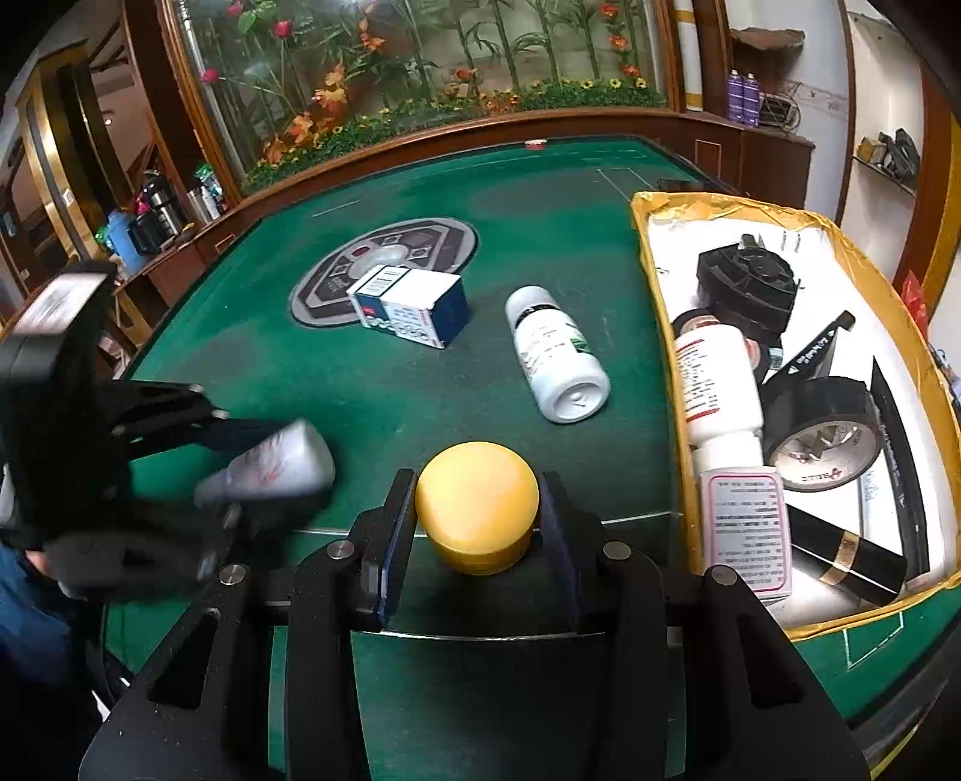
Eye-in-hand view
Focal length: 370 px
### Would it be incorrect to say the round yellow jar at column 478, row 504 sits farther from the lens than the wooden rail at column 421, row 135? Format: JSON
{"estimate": "yes"}

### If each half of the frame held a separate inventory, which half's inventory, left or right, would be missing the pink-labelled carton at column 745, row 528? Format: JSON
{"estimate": "left"}

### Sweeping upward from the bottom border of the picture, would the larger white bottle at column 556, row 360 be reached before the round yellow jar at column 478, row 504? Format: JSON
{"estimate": "no"}

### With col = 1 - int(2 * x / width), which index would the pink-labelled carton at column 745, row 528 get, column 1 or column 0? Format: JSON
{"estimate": "column 0"}

